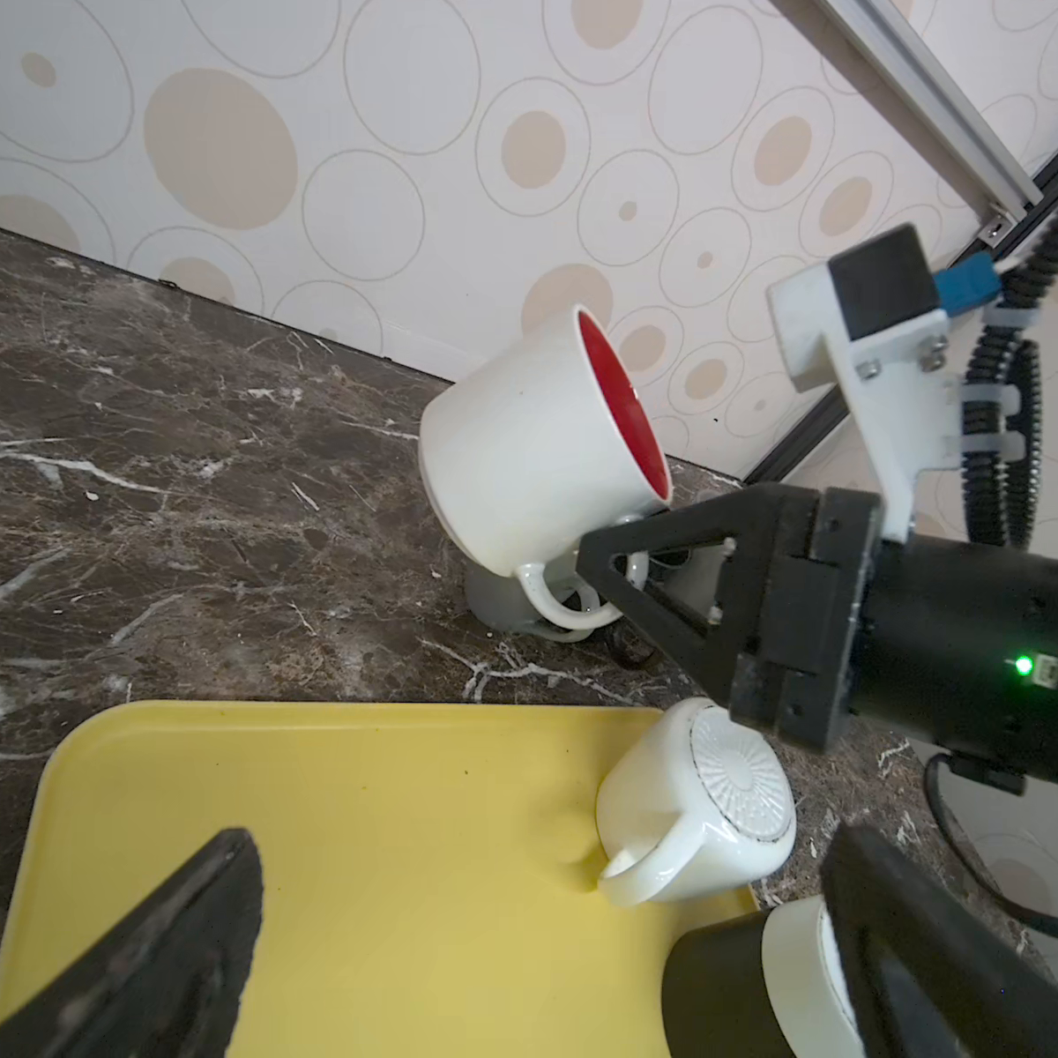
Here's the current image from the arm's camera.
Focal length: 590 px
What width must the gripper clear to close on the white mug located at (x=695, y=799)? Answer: 4.4 inches.
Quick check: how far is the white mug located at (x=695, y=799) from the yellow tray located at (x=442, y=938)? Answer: 5.5 inches.
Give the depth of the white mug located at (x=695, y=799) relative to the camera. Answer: 12.0 inches.
